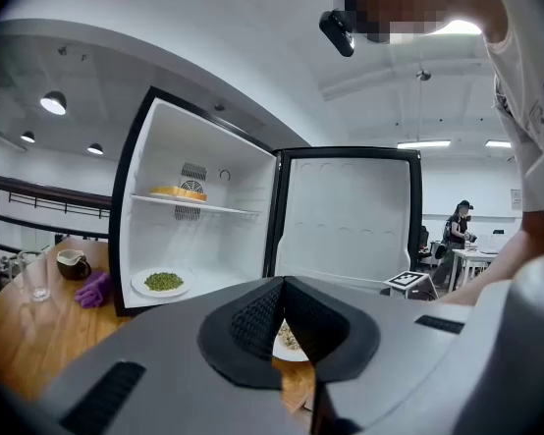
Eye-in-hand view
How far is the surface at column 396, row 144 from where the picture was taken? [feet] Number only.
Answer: 9.3
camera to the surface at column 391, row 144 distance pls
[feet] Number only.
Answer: 9.5
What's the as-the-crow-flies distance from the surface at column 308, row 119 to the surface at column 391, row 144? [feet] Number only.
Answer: 8.9
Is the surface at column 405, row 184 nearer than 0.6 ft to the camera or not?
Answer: No
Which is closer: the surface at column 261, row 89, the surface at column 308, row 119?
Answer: surface at column 261, row 89
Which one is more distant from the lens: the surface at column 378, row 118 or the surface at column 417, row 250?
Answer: surface at column 378, row 118
